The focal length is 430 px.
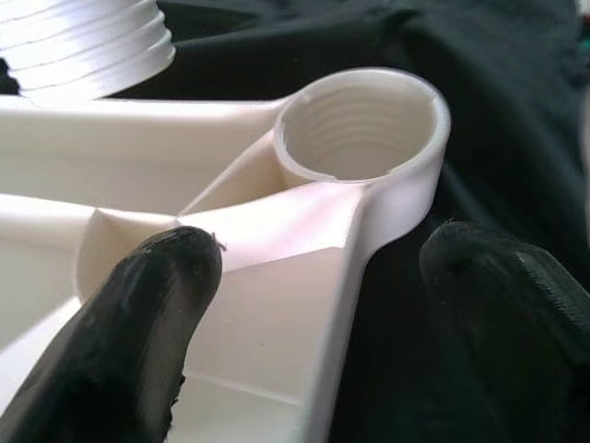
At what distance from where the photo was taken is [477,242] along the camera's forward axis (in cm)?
8.2

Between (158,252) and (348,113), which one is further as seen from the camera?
(348,113)

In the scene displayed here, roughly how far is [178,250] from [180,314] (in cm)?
1.3

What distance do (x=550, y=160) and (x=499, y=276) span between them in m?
0.103

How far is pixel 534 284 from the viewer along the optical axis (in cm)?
6.7

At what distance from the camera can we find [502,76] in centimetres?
17.2

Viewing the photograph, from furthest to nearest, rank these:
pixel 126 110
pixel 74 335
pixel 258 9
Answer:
pixel 258 9
pixel 126 110
pixel 74 335

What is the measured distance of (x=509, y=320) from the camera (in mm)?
70

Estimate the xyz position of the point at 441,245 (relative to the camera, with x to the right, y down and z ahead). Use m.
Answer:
(0.032, 0.005, 0.093)

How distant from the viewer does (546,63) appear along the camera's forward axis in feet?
0.605

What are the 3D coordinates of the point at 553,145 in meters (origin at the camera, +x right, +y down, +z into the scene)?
(0.096, -0.028, 0.157)

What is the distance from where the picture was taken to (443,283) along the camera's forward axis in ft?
0.301

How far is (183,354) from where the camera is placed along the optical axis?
0.077 meters

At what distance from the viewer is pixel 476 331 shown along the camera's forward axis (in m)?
0.080

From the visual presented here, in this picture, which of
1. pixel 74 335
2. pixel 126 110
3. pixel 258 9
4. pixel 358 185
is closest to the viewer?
pixel 74 335

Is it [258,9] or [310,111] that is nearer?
[310,111]

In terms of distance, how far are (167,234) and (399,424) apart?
67 mm

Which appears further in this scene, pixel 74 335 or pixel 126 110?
pixel 126 110

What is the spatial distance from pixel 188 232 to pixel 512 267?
6.4 cm

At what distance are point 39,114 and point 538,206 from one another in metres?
0.194

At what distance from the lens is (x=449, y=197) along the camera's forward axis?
143mm

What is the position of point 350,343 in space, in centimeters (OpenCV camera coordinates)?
(1.4, 3.1, 10.6)
